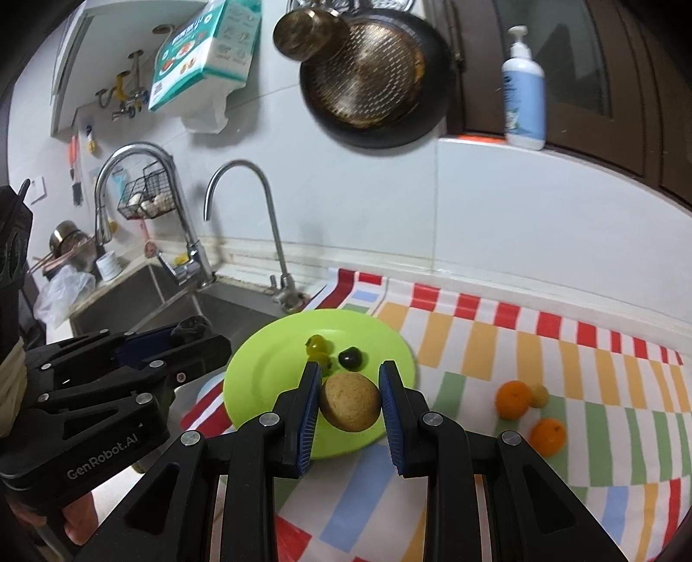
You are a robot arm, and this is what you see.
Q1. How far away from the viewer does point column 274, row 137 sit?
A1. About 39.5 centimetres.

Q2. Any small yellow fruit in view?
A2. Yes.

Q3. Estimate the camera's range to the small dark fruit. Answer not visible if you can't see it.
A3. About 29.3 centimetres.

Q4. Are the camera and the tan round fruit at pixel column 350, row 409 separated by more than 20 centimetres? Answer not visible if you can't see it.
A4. No.

